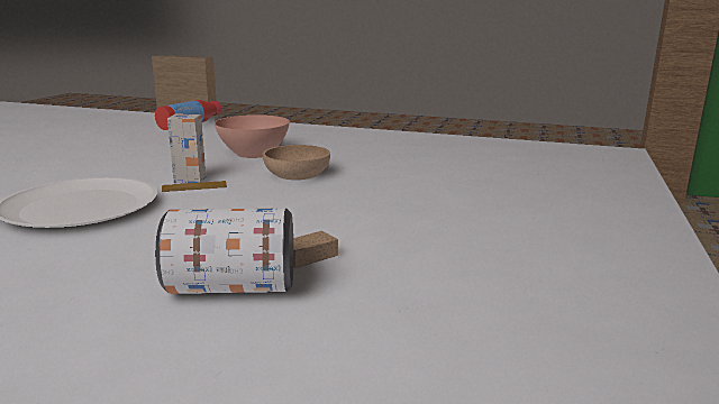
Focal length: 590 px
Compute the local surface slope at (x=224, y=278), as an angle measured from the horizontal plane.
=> 73 deg
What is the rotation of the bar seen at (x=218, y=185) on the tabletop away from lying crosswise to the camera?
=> 15 deg
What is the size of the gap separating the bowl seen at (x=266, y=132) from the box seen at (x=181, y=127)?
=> 86 mm
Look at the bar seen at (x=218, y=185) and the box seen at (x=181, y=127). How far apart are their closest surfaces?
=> 8 mm
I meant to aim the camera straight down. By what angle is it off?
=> 71 deg
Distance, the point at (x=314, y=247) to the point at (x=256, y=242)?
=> 101 mm
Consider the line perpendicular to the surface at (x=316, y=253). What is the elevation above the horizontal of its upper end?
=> 0 deg
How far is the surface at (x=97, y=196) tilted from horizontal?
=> 0 deg
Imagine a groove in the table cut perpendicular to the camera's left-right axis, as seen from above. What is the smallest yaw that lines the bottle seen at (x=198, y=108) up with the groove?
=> 32 deg
